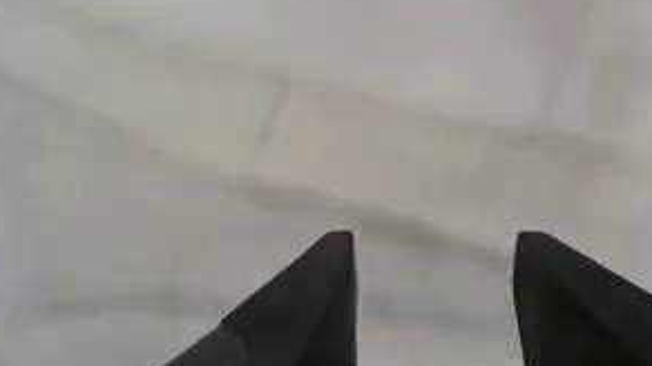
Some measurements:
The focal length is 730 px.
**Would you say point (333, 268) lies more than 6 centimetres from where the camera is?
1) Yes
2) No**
1) Yes

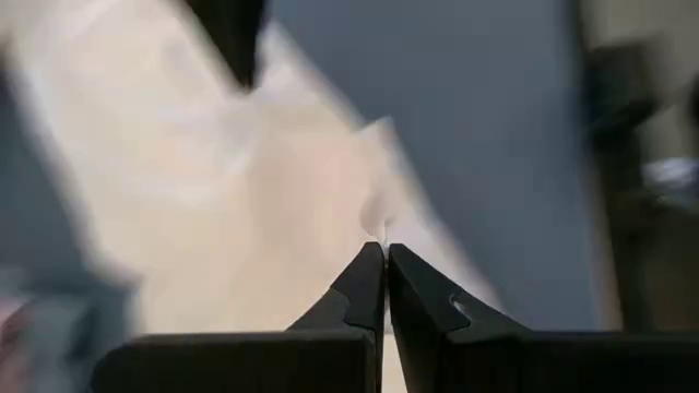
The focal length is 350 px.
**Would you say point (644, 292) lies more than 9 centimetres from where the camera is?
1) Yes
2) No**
1) Yes

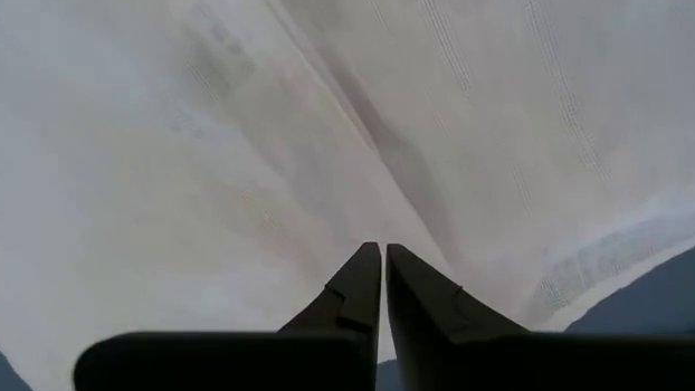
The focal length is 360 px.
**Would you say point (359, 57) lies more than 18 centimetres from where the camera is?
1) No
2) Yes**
1) No

